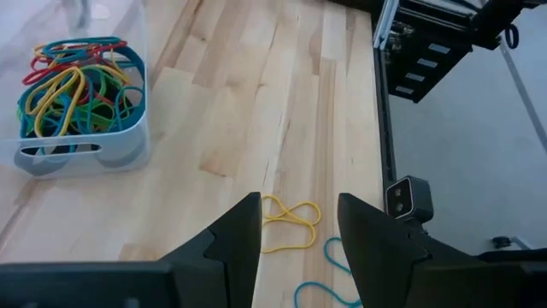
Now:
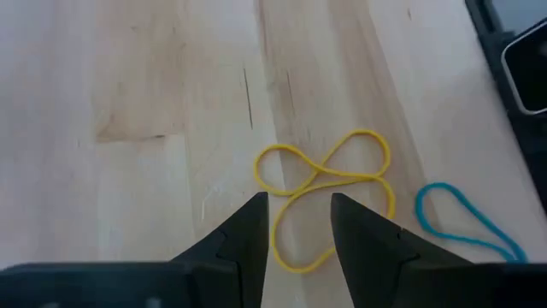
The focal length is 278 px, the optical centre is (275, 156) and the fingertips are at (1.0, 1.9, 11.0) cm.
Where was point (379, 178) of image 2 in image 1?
[312, 226]
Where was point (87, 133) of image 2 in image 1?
[196, 164]
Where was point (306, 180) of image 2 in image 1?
[278, 214]
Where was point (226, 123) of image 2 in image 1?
[252, 179]
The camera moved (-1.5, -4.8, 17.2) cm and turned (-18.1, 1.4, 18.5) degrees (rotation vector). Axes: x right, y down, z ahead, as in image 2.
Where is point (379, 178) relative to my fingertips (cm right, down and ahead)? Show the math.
Same point in image 1: (312, 226)
Lens distortion: small
Without the rotation = (312, 226) rotated by (18.1, -1.4, -18.5) degrees = (310, 124)
Shift in x = 310 − 379 = -69 px
Pixels from centre = 310 − 275 = 35 px
Depth = (focal length × move right − pixels from centre × move ahead) / shift = (278 × (-1.5) − 35 × 17.2) / (-69) = (-417 − 602) / (-69) = -1019 / (-69) = 14.8 cm
Right of the camera = (x − centre x) × depth / focal length = (379 − 275) × 14.8 / 278 = 5.5 cm
Down from the camera = (y − centre y) × depth / focal length = (178 − 156) × 14.8 / 278 = 1.2 cm
From the fingertips = (right, down, depth) − fingertips = (5.5, 1.2, 14.8) − (1.0, 1.9, 11.0) = (4.5, -0.7, 3.8) cm
Would closing now pinch that exact spot? no
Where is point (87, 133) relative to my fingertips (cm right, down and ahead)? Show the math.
Same point in image 1: (196, 164)
Lens distortion: small
Without the rotation = (196, 164) rotated by (18.1, -1.4, -18.5) degrees = (179, 103)
Shift in x = 179 − 87 = 92 px
Pixels from centre = 179 − 275 = -96 px
Depth = (focal length × move right − pixels from centre × move ahead) / shift = (278 × (-1.5) − (-96) × 17.2) / 92 = (-417 − (-1651.2)) / 92 = 1234.2 / 92 = 13.4 cm
Right of the camera = (x − centre x) × depth / focal length = (87 − 275) × 13.4 / 278 = -9.1 cm
Down from the camera = (y − centre y) × depth / focal length = (133 − 156) × 13.4 / 278 = -1.1 cm
From the fingertips = (right, down, depth) − fingertips = (-9.1, -1.1, 13.4) − (1.0, 1.9, 11.0) = (-10.1, -3.0, 2.4) cm
Would closing now pinch that exact spot? no
